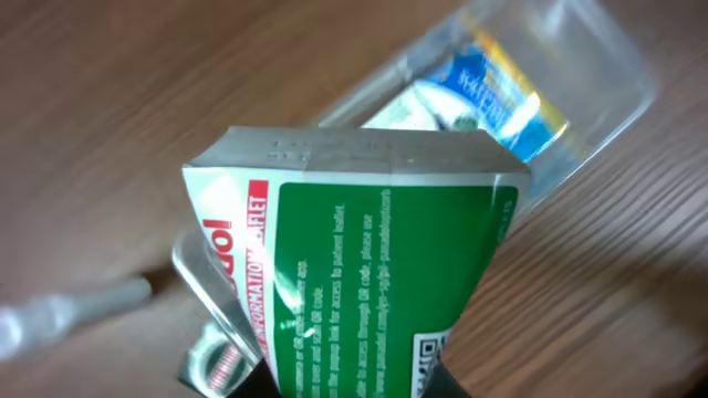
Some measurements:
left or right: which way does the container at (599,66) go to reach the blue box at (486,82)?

Left

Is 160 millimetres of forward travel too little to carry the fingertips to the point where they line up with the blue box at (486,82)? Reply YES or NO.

YES

